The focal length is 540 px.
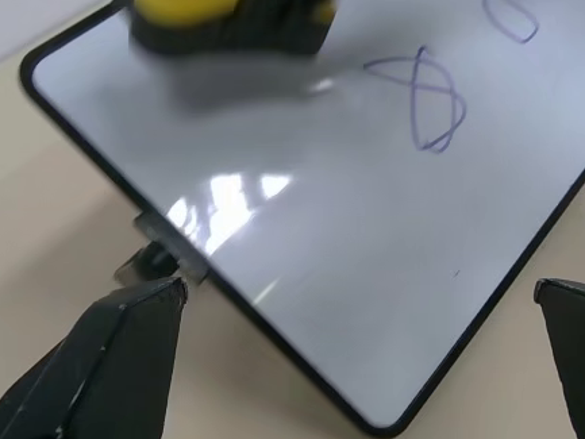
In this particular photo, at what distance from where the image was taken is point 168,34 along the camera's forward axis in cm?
15.0

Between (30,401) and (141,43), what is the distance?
115 millimetres

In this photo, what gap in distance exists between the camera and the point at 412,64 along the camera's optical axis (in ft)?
0.795

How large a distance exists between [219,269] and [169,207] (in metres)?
0.028

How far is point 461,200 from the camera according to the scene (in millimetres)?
228

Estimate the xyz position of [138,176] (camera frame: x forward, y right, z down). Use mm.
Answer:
(191, -54, -15)

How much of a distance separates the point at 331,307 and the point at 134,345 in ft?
0.416

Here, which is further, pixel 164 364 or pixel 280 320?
pixel 280 320

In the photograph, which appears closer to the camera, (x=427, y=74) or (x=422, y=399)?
(x=422, y=399)

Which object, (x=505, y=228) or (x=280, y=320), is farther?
(x=505, y=228)

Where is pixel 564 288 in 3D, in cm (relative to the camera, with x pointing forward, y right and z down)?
(9.5, 5.0, 1.3)

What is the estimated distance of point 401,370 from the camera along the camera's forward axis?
198mm

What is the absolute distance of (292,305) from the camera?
0.635ft

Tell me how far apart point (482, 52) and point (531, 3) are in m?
0.051

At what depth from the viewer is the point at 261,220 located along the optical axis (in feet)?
0.654

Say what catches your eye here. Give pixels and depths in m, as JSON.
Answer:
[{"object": "small knob", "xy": [160, 255], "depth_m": 0.182}]

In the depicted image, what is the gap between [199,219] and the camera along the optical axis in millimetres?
193

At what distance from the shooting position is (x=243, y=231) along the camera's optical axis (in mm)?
196
